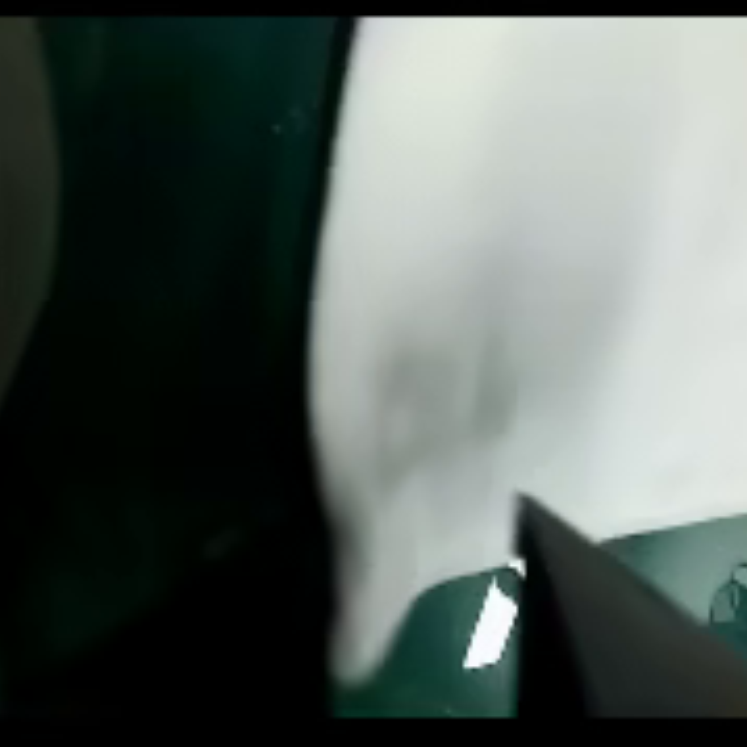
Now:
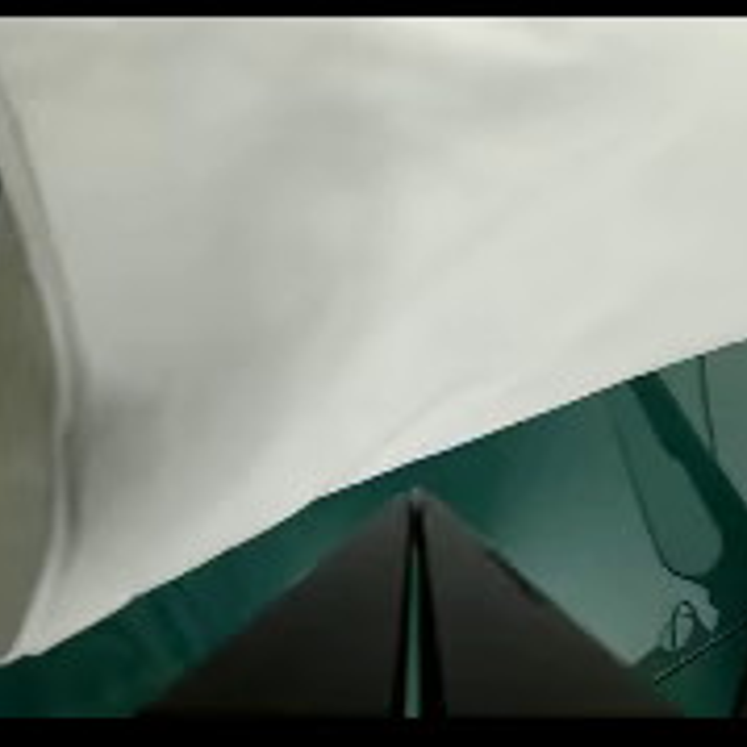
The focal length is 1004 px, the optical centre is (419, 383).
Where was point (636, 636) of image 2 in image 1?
out of view
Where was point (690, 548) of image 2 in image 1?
out of view
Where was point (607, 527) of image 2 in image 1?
out of view
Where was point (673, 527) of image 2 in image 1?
out of view
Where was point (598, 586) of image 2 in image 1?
out of view
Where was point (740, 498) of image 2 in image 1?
out of view
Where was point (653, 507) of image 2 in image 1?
out of view
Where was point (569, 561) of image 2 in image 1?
out of view
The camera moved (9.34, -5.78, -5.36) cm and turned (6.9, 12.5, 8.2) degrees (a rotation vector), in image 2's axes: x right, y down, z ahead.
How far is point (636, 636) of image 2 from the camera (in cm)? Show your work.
Same point in image 1: out of view, so can't triangulate
Depth by eye: about 50.8 cm
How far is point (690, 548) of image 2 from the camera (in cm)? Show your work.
Same point in image 1: out of view, so can't triangulate
Depth by eye: about 51.4 cm
